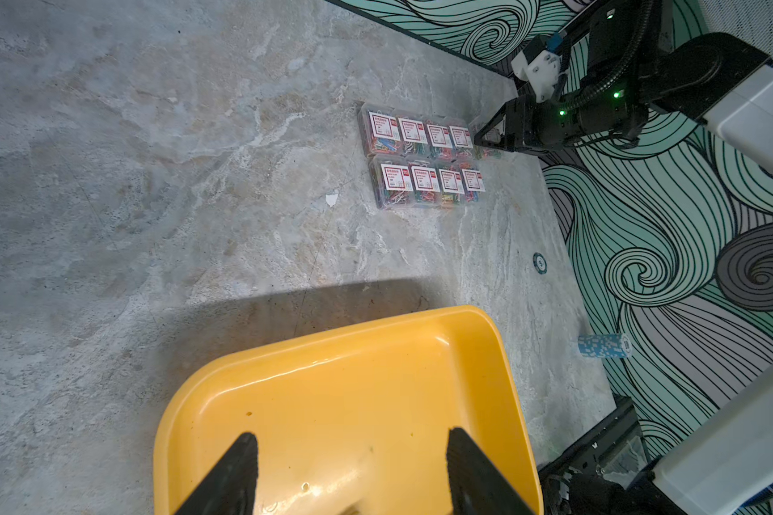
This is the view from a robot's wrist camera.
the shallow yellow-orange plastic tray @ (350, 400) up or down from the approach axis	down
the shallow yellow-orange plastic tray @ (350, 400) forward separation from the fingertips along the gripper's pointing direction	160 millimetres
